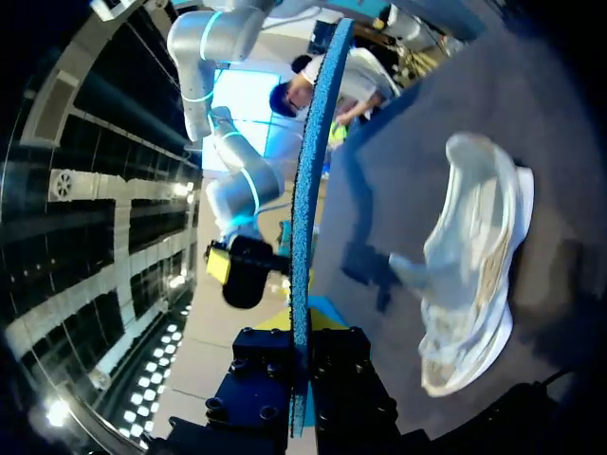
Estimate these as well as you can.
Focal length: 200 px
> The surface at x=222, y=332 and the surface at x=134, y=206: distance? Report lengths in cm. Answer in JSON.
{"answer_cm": 403.7}
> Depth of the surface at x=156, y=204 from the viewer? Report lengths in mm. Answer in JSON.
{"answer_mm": 4624}
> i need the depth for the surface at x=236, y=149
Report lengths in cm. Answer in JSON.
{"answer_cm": 46.2}
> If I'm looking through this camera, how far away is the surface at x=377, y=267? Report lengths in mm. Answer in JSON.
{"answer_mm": 440}
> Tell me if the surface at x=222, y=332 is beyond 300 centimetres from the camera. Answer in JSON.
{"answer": false}
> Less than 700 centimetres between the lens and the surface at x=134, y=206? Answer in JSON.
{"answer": true}
